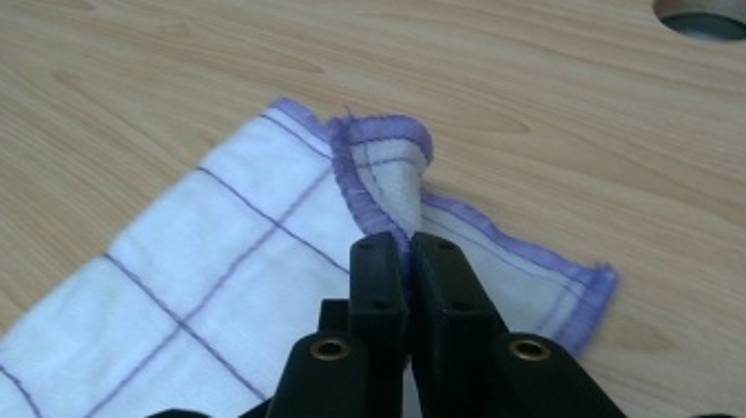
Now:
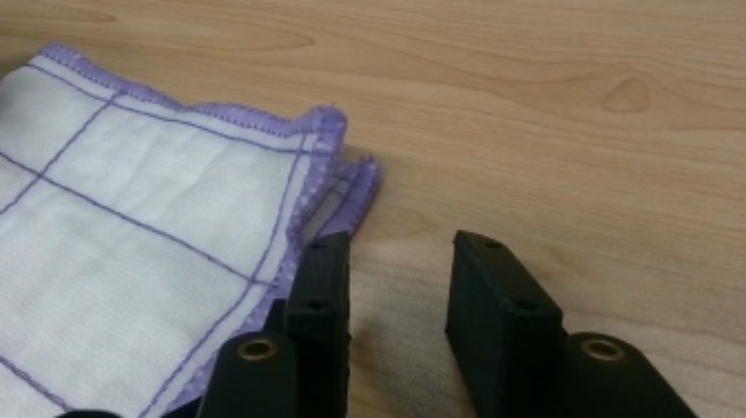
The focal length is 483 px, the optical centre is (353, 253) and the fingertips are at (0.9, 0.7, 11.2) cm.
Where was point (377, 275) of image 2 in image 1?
[617, 384]
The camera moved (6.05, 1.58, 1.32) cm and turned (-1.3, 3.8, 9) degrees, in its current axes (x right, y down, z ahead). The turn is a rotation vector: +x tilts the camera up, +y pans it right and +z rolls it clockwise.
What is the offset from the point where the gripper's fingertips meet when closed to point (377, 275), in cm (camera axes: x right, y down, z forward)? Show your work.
In image 1: (617, 384)
Lens distortion: small
Corrected for the turn = (617, 384) rotated by (1.3, -3.8, -9) degrees = (591, 329)
Shift in x = 591 - 377 = 214 px
Pixels from centre = 591 - 353 = 238 px
Depth = (focal length × move right - pixels from centre × move ahead) / shift = (483 × 6.05 - 238 × 1.32) / 214 = (2922.15 - 314.16) / 214 = 2607.99 / 214 = 12.2 cm
Right of the camera = (x - centre x) × depth / focal length = (377 - 353) × 12.2 / 483 = 0.6 cm
Down from the camera = (y - centre y) × depth / focal length = (275 - 253) × 12.2 / 483 = 0.6 cm
Offset = (right, down, depth) - fingertips = (0.6, 0.6, 12.2) - (0.9, 0.7, 11.2) = (-0.3, -0.1, 1.0) cm
If I closed now, would that point be between the fingertips? maybe
